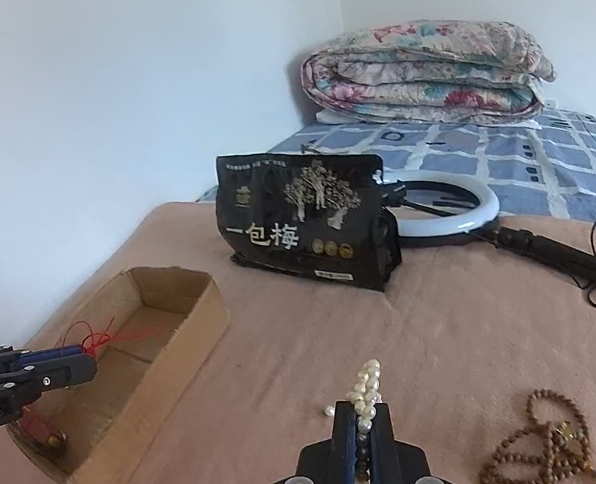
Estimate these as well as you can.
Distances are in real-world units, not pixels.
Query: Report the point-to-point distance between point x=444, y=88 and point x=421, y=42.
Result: 15.7 cm
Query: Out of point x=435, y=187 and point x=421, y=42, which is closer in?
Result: point x=435, y=187
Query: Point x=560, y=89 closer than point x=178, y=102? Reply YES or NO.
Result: NO
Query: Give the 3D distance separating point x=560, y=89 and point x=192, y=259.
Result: 146.4 cm
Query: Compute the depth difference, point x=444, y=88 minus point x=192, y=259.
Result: 41.8 cm
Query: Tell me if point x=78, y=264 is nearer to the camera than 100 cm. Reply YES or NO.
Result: YES
